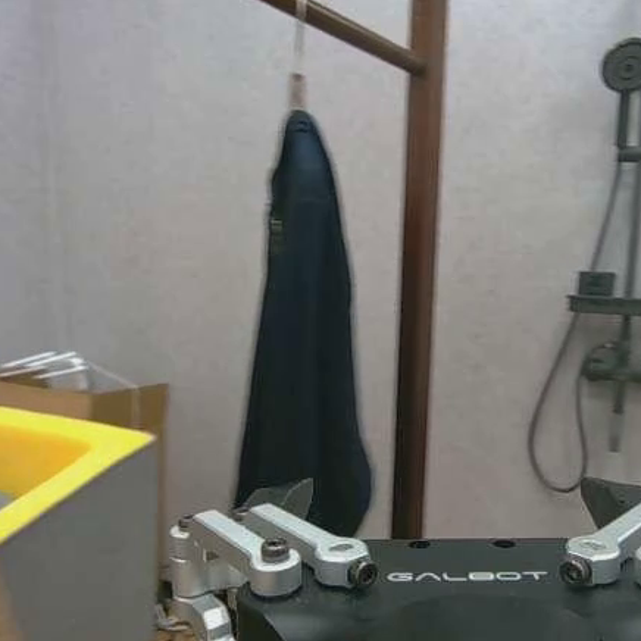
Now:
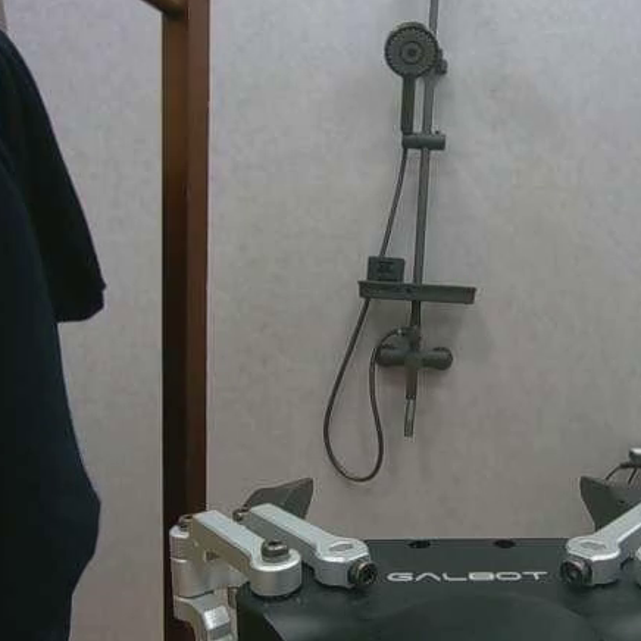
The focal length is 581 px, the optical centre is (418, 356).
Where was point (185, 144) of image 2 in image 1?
[422, 179]
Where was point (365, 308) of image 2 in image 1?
[574, 321]
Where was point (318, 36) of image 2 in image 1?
[535, 62]
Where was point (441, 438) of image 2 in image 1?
out of view
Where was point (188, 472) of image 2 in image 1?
[413, 459]
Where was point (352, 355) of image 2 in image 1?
[559, 367]
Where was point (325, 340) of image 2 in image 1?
[533, 352]
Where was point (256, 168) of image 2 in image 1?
[474, 191]
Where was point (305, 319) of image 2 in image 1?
[514, 332]
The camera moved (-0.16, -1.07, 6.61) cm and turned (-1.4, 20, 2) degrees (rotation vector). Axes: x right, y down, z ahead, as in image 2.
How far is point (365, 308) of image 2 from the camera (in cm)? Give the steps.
In image 1: (574, 321)
Lens distortion: small
With the camera's turn undone = (574, 321) rotated by (1.4, -20, -2) degrees = (366, 306)
Parallax in y = 306 − 308 = -2 px, too small to triangulate
Depth ≈ 147.6 cm
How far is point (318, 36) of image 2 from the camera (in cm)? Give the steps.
In image 1: (535, 62)
Lens distortion: small
With the camera's turn undone = (535, 62) rotated by (1.4, -20, -2) degrees = (319, 45)
Parallax in y = 45 − 36 = 9 px, too small to triangulate
Depth ≈ 142.3 cm
